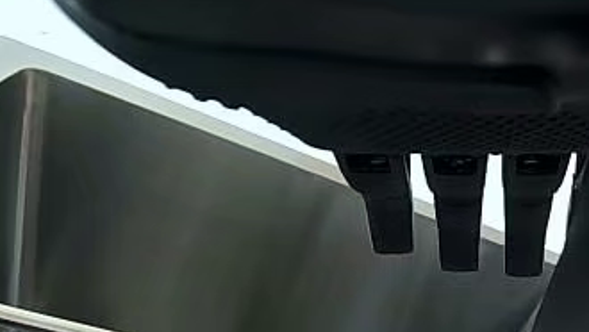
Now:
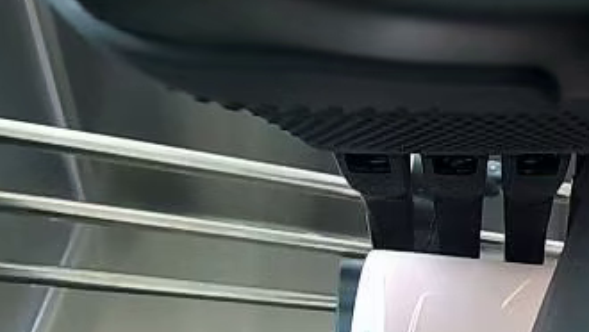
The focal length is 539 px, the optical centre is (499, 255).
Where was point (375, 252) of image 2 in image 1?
out of view
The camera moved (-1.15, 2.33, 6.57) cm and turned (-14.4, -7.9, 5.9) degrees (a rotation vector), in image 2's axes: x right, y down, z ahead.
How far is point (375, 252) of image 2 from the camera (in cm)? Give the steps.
Match in image 1: out of view, so can't triangulate
Depth ≈ 13.8 cm
